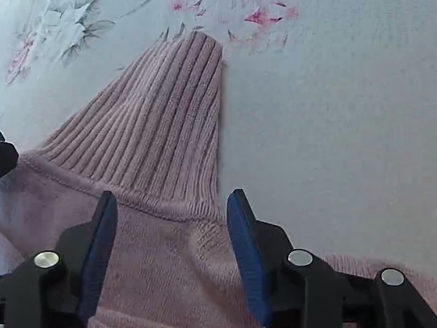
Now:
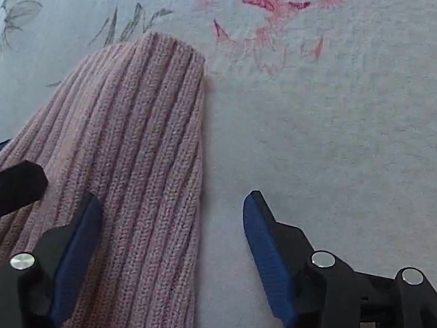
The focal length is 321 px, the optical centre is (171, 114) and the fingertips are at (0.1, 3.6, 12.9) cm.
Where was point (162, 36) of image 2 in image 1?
[199, 33]
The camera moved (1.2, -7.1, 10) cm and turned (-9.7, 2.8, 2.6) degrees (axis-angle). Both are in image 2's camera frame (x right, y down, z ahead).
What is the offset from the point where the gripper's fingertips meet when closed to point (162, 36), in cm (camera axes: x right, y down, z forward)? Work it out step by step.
Match in image 1: (199, 33)
Lens distortion: small
With the camera's turn undone = (199, 33) rotated by (9.7, -2.8, -2.6) degrees = (179, -29)
Parallax in y = -29 − 36 = -65 px
Pixels from centre = -29 − 114 = -143 px
Depth = (focal length × move down − pixels from centre × move ahead) ÷ parallax = (321 × (-7.1) − (-143) × 10) ÷ (-65) = (-2279.1 − (-1430)) ÷ (-65) = -849.1 ÷ (-65) = 13.1 cm
Right of the camera = (x − centre x) × depth ÷ focal length = (162 − 171) × 13.1 ÷ 321 = -0.4 cm
Down from the camera = (y − centre y) × depth ÷ focal length = (36 − 114) × 13.1 ÷ 321 = -3.2 cm
Offset = (right, down, depth) − fingertips = (-0.4, -3.2, 13.1) − (0.1, 3.6, 12.9) = (-0.5, -6.8, 0.2) cm
Would closing now pinch that exact spot? no
